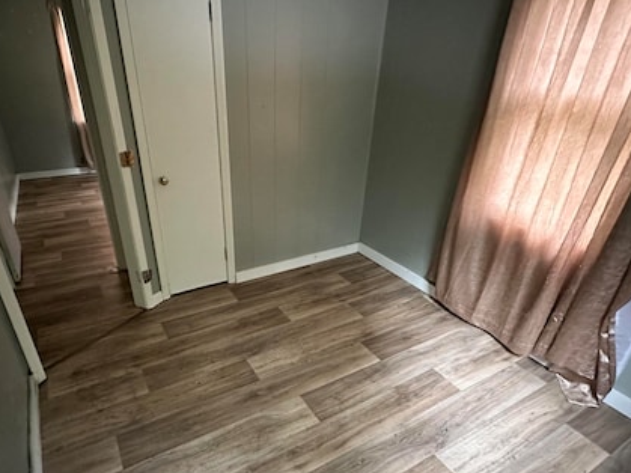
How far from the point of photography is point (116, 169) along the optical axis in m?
2.14

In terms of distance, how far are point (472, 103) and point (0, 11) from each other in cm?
559

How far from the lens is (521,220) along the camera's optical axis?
215cm

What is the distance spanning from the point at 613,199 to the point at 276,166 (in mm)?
1874

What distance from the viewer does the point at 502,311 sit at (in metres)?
2.33

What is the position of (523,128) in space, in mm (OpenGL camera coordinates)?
(1028, 522, -2089)

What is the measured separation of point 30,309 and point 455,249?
289 centimetres

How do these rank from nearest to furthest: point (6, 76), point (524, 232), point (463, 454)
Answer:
point (463, 454) → point (524, 232) → point (6, 76)

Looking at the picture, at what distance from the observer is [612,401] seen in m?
1.96

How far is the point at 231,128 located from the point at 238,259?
0.95 meters

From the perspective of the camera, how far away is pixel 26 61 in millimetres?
4838

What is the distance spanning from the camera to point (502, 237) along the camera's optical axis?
2.25 meters

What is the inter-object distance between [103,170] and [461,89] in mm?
2474

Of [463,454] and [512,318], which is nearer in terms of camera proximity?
[463,454]

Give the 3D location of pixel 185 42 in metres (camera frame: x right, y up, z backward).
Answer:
(-0.74, 1.06, -2.16)

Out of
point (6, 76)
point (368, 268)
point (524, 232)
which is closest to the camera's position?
point (524, 232)

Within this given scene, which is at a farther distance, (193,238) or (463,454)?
(193,238)

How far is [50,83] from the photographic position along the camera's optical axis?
508cm

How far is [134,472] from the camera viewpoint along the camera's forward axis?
140cm

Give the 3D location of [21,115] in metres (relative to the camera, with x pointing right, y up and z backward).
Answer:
(-4.01, 1.62, -4.93)

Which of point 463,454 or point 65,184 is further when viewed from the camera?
point 65,184

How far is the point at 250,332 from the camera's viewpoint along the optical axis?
91.2 inches

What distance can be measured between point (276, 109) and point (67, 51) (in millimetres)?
4322
